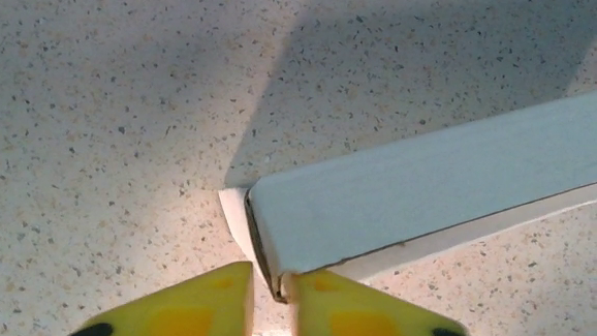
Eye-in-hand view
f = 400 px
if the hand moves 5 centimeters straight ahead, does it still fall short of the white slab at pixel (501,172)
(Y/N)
N

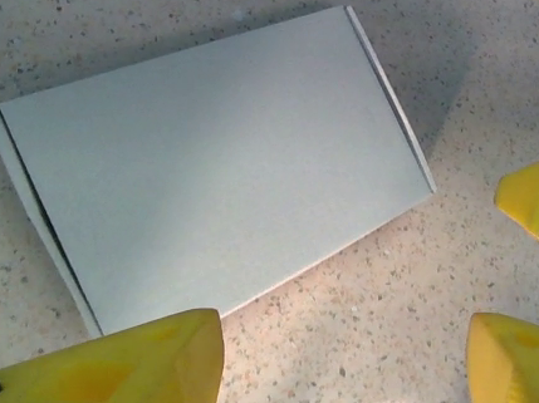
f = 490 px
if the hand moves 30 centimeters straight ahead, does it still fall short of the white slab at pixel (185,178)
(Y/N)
N

